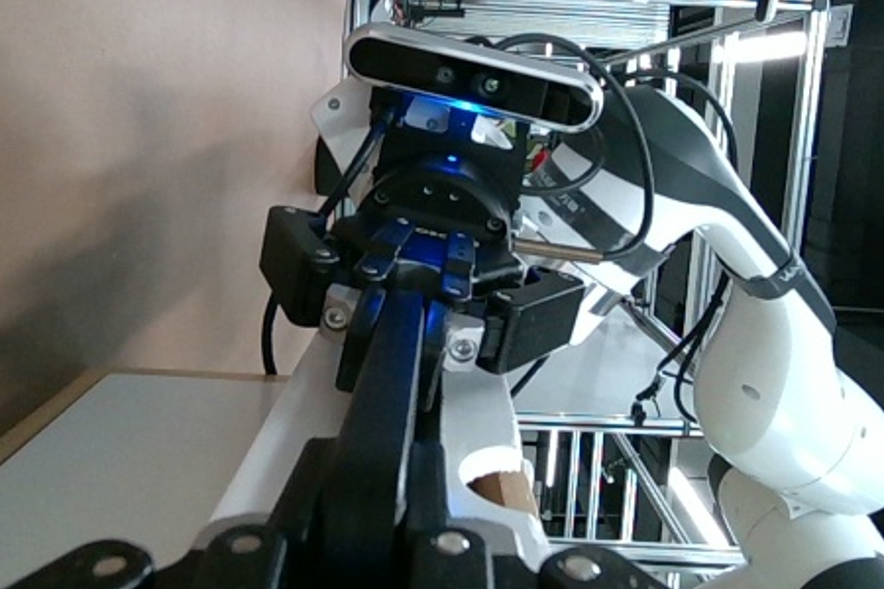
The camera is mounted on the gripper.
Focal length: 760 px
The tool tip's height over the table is 15.6 cm.
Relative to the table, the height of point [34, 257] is 0.0 cm.
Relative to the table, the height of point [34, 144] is 0.0 cm.
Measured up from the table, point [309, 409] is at 13.6 cm.
